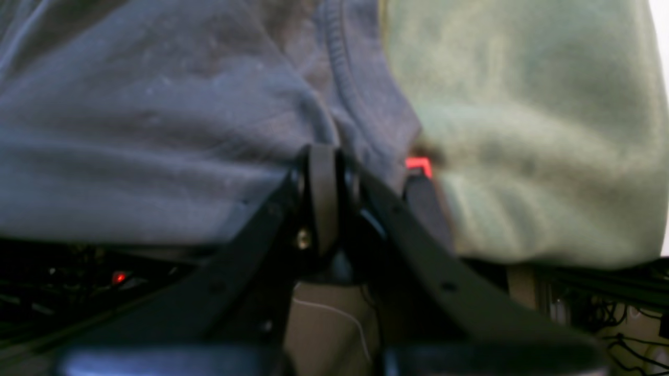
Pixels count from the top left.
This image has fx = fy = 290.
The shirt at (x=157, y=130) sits 12.5 cm from the camera.
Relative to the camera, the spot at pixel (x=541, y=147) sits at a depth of 14.4 cm.
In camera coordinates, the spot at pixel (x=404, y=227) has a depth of 7.5 cm.
